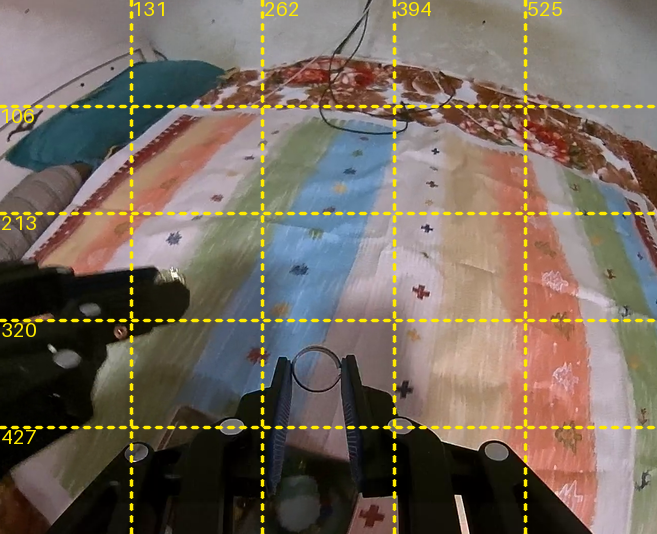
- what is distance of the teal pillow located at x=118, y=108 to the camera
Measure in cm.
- The z-distance from the camera to the teal pillow located at x=118, y=108 is 62.9 centimetres.
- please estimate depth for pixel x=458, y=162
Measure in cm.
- Pixel x=458, y=162 has a depth from the camera of 52.9 centimetres.
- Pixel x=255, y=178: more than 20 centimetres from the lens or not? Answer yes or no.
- yes
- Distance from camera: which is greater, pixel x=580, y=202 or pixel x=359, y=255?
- Looking at pixel x=580, y=202 and pixel x=359, y=255, the one further back is pixel x=580, y=202.
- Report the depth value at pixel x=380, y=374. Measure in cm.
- In this image, the depth of pixel x=380, y=374 is roughly 27.0 centimetres.
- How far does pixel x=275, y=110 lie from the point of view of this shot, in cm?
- The z-distance from the camera to pixel x=275, y=110 is 71.4 centimetres.
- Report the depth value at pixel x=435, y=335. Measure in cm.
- The camera sees pixel x=435, y=335 at a depth of 29.4 centimetres.
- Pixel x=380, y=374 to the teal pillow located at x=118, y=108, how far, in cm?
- The distance of pixel x=380, y=374 from the teal pillow located at x=118, y=108 is about 88.8 centimetres.
